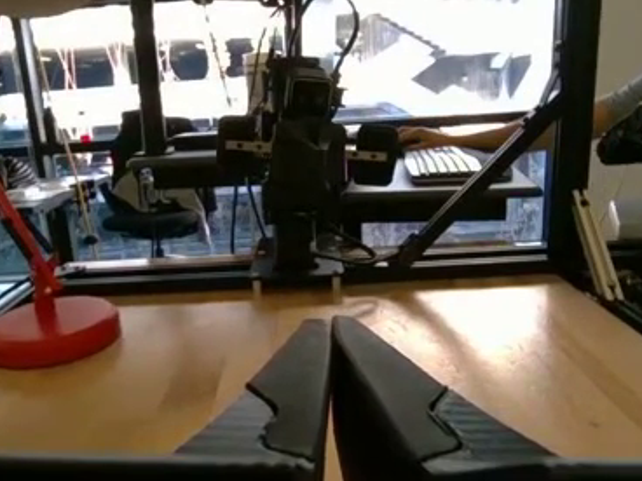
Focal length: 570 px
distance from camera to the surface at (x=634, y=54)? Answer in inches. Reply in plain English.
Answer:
The depth is 85 in.
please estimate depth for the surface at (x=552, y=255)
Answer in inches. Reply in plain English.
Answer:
The surface at (x=552, y=255) sits about 31 in away.
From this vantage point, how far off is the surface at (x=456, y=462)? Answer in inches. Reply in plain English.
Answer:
The surface at (x=456, y=462) sits about 2 in away.
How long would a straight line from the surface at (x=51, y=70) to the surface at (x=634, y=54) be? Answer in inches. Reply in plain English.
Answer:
roughly 111 in
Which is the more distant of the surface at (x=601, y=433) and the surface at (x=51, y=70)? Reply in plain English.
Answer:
The surface at (x=51, y=70), I'd say.
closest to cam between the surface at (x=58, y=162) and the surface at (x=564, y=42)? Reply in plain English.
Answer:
The closer one is the surface at (x=564, y=42).
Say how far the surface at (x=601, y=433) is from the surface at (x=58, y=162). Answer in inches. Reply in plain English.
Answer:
Around 128 in.
